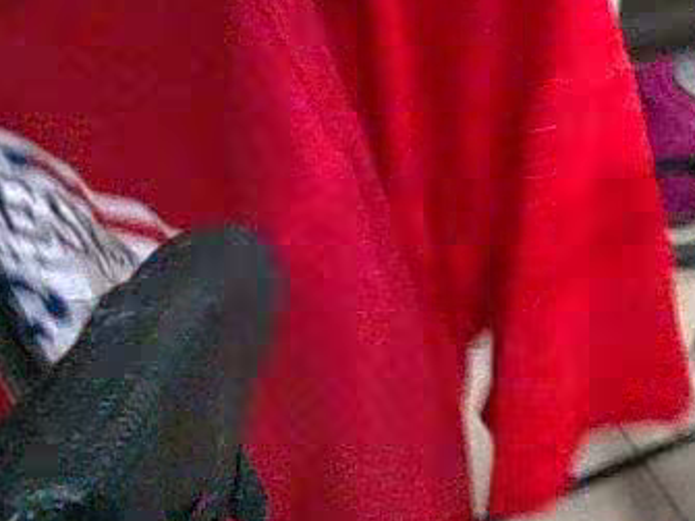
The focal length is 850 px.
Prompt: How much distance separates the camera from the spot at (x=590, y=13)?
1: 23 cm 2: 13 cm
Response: 1

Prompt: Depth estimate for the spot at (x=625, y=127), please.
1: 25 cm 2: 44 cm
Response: 1

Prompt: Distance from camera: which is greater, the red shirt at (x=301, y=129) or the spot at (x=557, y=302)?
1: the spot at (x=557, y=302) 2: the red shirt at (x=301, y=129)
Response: 1

